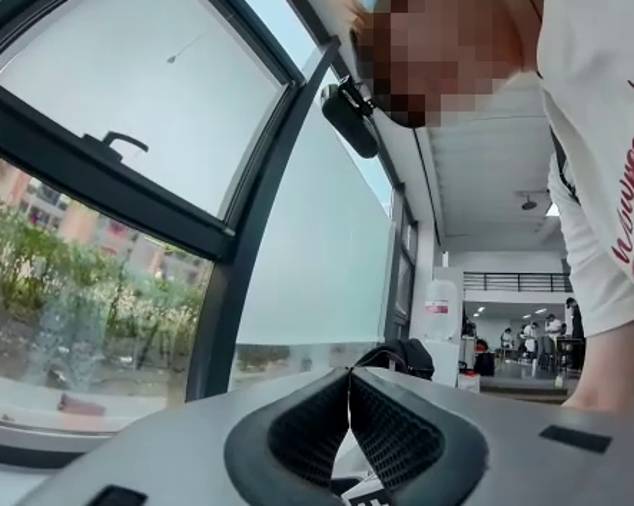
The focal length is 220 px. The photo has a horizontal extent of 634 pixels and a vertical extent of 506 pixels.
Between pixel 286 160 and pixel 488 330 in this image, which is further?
pixel 488 330

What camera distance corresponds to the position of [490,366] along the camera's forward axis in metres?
2.71

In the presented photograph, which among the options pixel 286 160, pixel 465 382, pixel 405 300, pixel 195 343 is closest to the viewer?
pixel 195 343

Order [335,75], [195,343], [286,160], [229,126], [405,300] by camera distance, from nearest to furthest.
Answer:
1. [195,343]
2. [229,126]
3. [286,160]
4. [335,75]
5. [405,300]

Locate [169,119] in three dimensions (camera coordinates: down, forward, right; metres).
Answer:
(-0.381, 0.515, -0.432)

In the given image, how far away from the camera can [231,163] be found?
70.0 centimetres

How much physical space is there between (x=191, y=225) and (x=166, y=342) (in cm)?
35.0

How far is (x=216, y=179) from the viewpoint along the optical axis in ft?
2.17

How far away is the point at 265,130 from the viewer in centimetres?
77.4

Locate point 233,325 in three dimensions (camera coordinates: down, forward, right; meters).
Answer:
(0.211, 0.610, -0.249)

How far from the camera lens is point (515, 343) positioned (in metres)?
3.31

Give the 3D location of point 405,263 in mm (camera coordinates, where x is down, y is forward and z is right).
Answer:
(138, 2657, 1157)

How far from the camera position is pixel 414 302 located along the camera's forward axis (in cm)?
272.0

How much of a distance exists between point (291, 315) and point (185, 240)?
566 millimetres

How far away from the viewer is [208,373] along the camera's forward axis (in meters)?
0.53

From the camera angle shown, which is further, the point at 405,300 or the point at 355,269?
the point at 405,300

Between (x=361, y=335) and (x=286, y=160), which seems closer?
(x=286, y=160)

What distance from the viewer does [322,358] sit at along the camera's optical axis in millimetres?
1160

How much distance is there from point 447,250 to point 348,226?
11.314 ft

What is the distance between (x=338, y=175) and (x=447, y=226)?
3.24 m

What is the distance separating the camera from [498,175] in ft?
6.87

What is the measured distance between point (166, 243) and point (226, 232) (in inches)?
7.06

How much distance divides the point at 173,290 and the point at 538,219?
4516 mm
